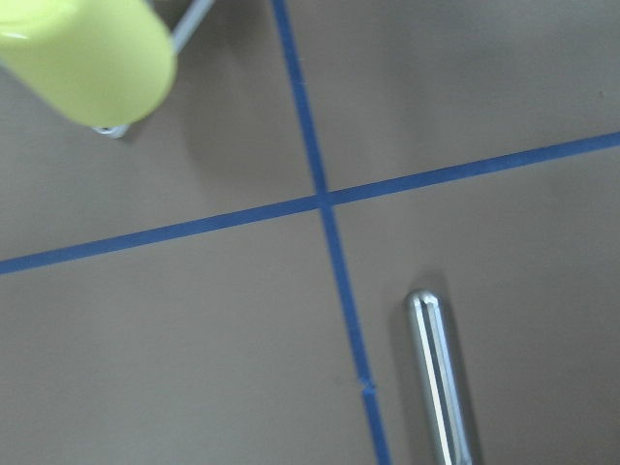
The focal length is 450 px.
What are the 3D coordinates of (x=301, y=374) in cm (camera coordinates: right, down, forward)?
(-0.6, 9.9, 32.0)

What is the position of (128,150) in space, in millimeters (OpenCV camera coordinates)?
(-131, -61, 324)

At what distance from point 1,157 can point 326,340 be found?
271 mm

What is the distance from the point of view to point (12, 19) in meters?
0.16

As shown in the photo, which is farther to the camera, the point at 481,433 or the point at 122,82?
the point at 481,433

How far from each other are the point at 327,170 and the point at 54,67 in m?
0.18

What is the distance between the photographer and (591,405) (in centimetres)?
31.4

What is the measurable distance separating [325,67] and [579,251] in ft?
0.72

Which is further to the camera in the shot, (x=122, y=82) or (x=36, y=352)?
(x=36, y=352)

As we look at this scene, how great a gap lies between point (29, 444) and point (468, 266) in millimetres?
342

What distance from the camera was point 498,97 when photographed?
316 millimetres

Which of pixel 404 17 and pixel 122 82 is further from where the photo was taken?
pixel 404 17

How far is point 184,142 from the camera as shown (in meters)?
0.32

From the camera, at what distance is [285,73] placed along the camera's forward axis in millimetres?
321

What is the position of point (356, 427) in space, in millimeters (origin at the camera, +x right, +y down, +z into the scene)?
(32, 136, 319)

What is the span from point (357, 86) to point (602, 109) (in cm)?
17.1

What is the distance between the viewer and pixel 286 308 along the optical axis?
0.32 metres

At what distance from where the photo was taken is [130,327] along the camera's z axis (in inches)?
12.77

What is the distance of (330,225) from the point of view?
32.0 centimetres

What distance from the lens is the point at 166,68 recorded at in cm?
23.5

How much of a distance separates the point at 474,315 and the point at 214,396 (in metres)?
0.19
